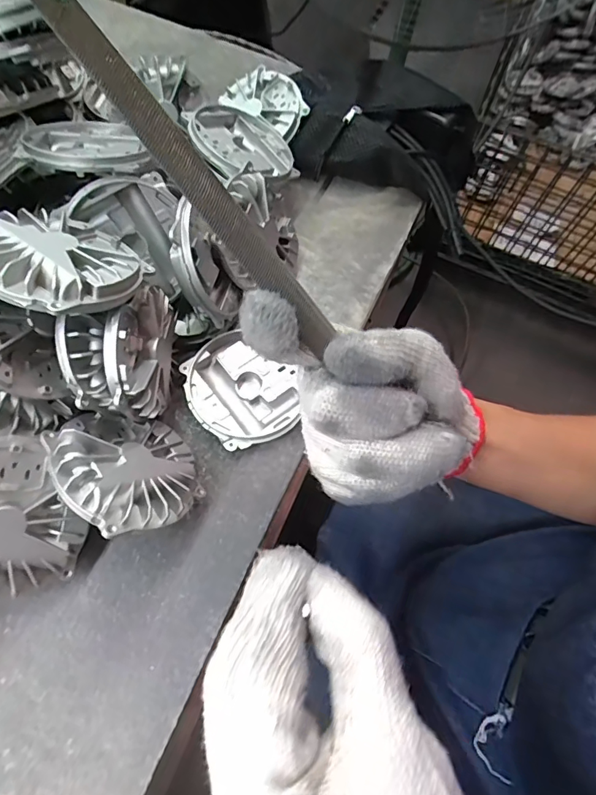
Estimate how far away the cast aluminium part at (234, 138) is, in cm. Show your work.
Edges: (191, 139), (288, 146)
Physical size ≈ 10.1 cm
Size in pixels = sqrt((288 - 191)^2 + (146 - 139)^2) = 97 px
Focal length ≈ 470 px
Distance from the camera = focal length * physical size / size in pixels = 470 * 10.1 / 97 = 48.9 cm
